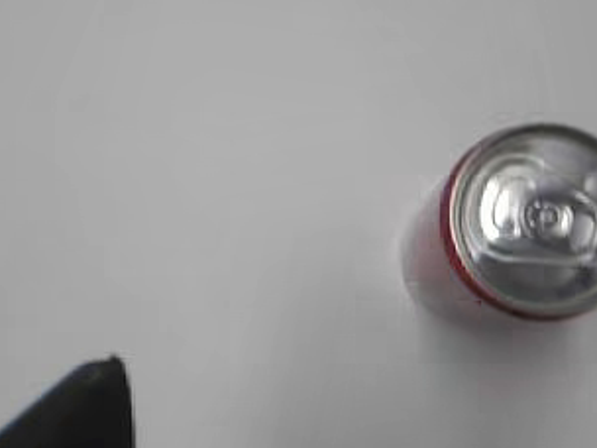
* **the can at (537, 223) depth:** 0.253 m
* **deeper of the spot at (142, 403) and the spot at (505, 228):** The spot at (142, 403)
* **deeper object, the spot at (342, 101) vs the spot at (452, 272):** The spot at (342, 101)
* **the spot at (281, 309) depth from viewpoint:** 0.381 m
* **the spot at (218, 10) camera depth:** 0.399 m
* **est. distance the spot at (515, 374) to the can at (537, 223):** 0.140 m
* **spatial distance the spot at (452, 272) to the spot at (142, 403):** 0.158 m
